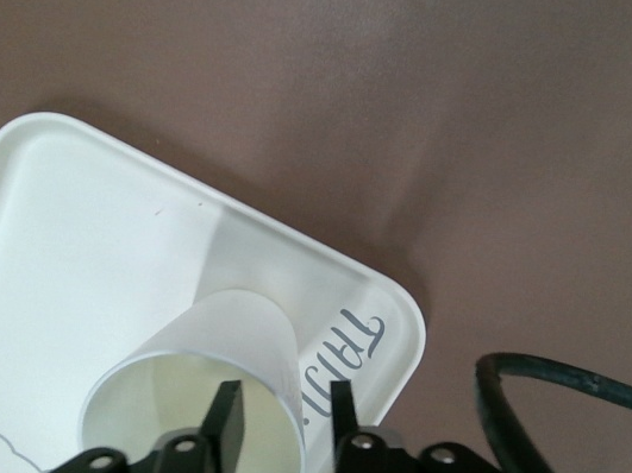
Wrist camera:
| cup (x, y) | 230,330 |
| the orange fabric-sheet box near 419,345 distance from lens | Can't see any orange fabric-sheet box. |
